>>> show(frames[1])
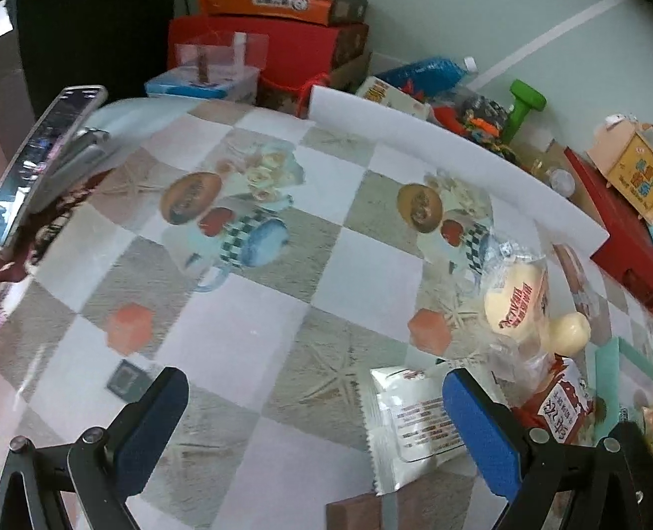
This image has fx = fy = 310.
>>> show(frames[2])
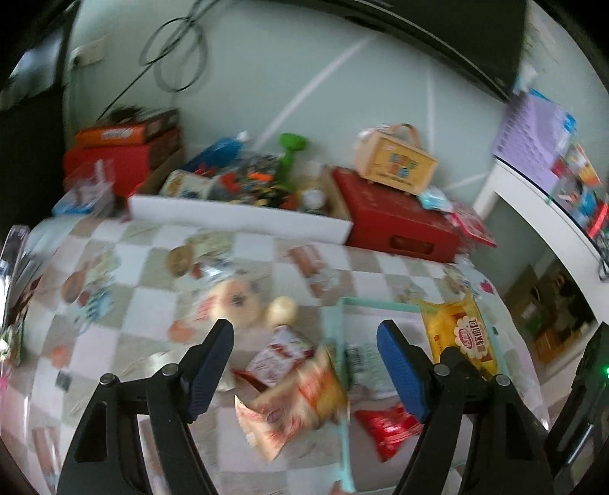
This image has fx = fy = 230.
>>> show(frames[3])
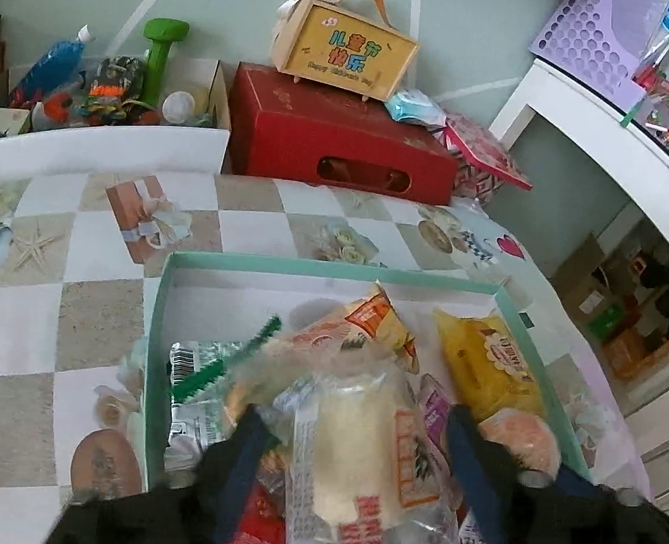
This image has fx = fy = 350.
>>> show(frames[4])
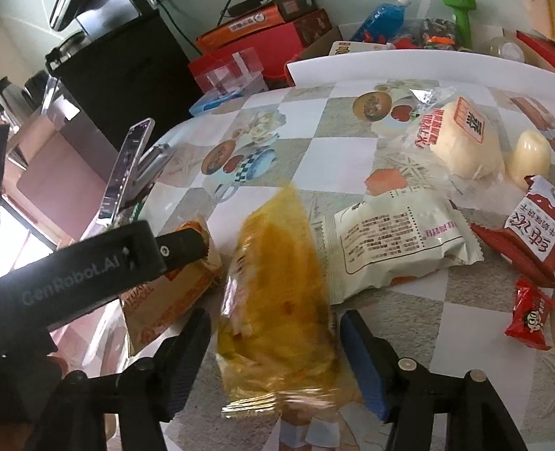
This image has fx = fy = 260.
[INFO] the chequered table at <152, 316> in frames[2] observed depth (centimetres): 22.5
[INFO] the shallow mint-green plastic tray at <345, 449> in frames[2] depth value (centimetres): 15.6
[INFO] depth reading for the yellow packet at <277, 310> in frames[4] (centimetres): 10.3
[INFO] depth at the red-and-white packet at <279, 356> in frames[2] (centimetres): 21.6
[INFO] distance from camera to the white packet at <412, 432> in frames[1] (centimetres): 12.2
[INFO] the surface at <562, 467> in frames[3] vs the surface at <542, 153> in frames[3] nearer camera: surface at <562, 467> in frames[3]
